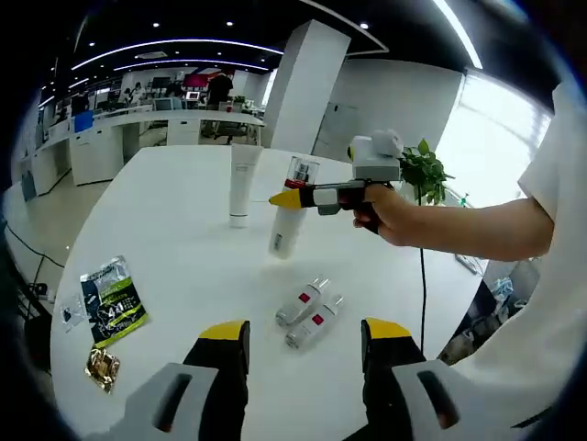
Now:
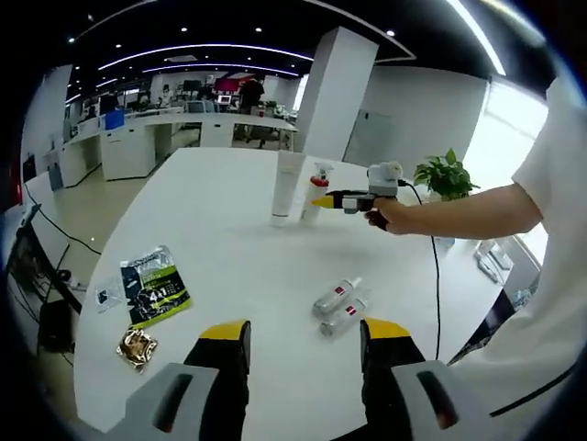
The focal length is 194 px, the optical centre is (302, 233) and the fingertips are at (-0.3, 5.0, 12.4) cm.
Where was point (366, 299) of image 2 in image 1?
[335, 305]
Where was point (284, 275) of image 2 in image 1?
[243, 282]
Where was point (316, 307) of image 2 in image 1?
[279, 317]
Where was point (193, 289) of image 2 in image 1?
[150, 302]
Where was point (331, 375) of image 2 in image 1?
[302, 390]
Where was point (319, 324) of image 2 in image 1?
[284, 336]
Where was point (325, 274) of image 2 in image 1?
[287, 279]
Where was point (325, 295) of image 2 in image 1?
[288, 303]
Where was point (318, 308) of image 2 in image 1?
[281, 318]
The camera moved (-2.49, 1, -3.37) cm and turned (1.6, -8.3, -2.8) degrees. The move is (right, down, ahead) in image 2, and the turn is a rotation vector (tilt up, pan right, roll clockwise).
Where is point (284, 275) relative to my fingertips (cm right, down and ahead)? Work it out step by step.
Same point in image 1: (243, 282)
Lens distortion: too large to triangulate
Depth by eye ≈ 35.7 cm
Right of the camera = (x - centre x) × depth / focal length = (284 - 302) × 35.7 / 194 = -3.3 cm
Down from the camera = (y - centre y) × depth / focal length = (275 - 233) × 35.7 / 194 = 7.7 cm
From the fingertips = (right, down, depth) - fingertips = (-3.3, 7.7, 35.7) - (-0.3, 5.0, 12.4) = (-3.0, 2.7, 23.3) cm
Would closing now pinch that exact spot? no
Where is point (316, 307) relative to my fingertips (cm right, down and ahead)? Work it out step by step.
Same point in image 1: (279, 317)
Lens distortion: too large to triangulate
Depth by eye ≈ 29.7 cm
Right of the camera ≈ 2.4 cm
Down from the camera ≈ 11.9 cm
From the fingertips = (right, down, depth) - fingertips = (2.4, 11.9, 29.7) - (-0.3, 5.0, 12.4) = (2.7, 6.9, 17.3) cm
Would closing now pinch that exact spot? no
